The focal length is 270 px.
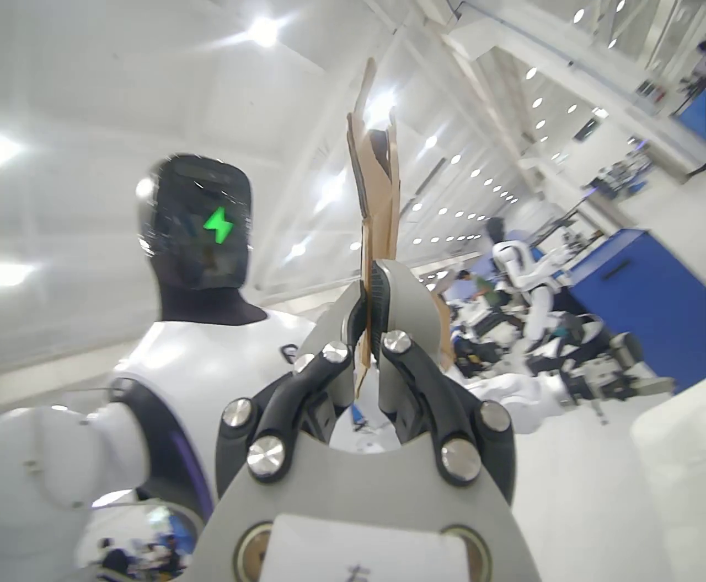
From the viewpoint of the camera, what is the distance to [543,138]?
648.5cm

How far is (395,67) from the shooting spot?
4.091 m

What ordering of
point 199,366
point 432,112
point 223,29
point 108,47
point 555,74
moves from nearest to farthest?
1. point 199,366
2. point 108,47
3. point 223,29
4. point 555,74
5. point 432,112

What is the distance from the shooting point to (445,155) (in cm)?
604.8

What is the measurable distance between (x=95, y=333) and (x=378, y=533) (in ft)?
19.820

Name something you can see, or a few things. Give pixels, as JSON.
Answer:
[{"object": "carton", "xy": [378, 182]}]

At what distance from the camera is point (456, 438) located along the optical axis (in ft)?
0.201

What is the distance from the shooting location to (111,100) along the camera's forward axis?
2.620 meters

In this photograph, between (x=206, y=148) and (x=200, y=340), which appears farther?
(x=206, y=148)

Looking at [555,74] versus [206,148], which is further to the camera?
[555,74]

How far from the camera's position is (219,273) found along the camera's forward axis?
421mm

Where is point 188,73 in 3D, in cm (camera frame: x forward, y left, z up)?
(288.5, 197.9, 232.1)

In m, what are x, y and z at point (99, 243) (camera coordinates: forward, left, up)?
(3.344, 3.533, 0.415)

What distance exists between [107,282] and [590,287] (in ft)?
17.921

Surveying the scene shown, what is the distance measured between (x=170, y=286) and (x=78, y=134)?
386.2 cm

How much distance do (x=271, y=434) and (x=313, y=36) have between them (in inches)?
178.31

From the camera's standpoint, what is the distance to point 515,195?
7.348 m

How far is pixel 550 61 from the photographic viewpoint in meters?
3.944
